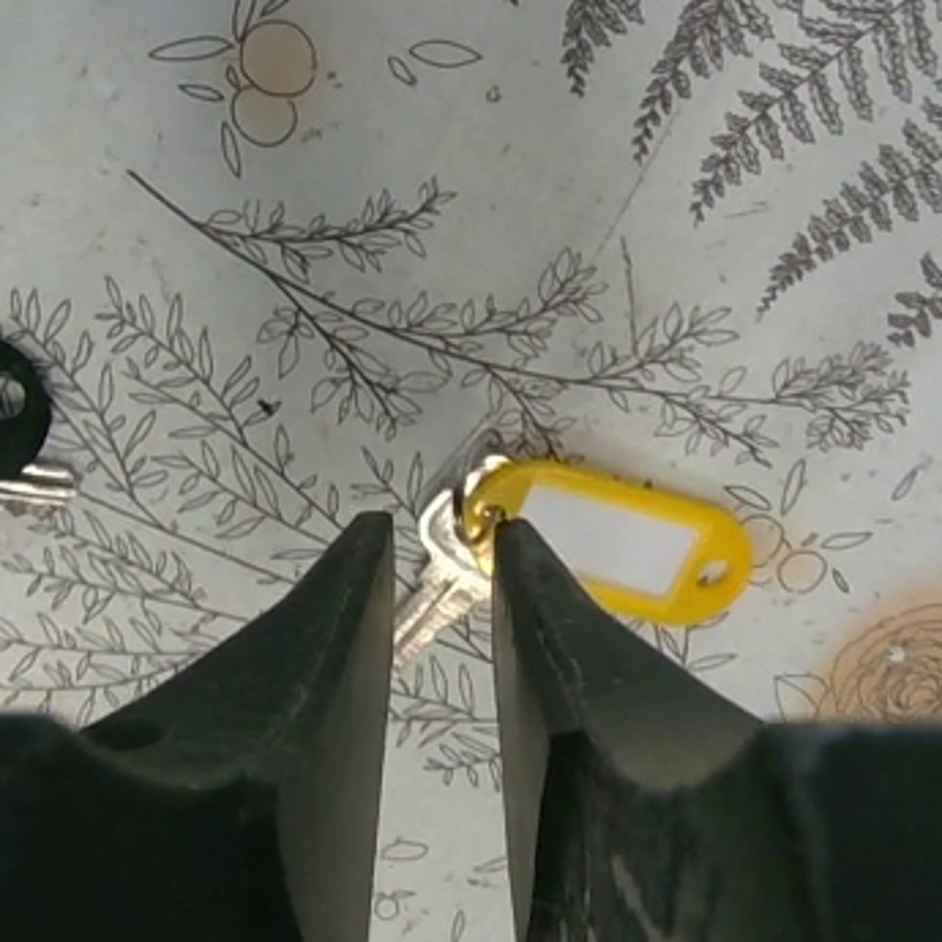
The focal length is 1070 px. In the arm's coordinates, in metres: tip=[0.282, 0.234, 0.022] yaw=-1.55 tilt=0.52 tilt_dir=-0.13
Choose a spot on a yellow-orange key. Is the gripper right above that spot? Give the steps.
Yellow-orange key: at (659, 558)
Spot straight below the gripper: (433, 490)
Error right in the image ≈ 0.037 m
Error up in the image ≈ -0.014 m
Image right, in the arm's axes = (cos(yaw), sin(yaw)) = (cos(-1.55), sin(-1.55)) = (0.021, -1.000)
Image up, in the arm's axes = (-sin(yaw), cos(yaw)) = (1.000, 0.021)
Move = error right · image right + error up · image up = 0.037 · (0.021, -1.000) + (-0.014) · (1.000, 0.021) = (-0.013, -0.037) m
New position = tip + move = (0.282, 0.234) + (-0.013, -0.037) = (0.269, 0.197) m
Distance to move = √((-0.013)² + (-0.037)²) = 0.039 m
Lined up (within 0.02 m)? 0.039 ≥ 0.02, so no
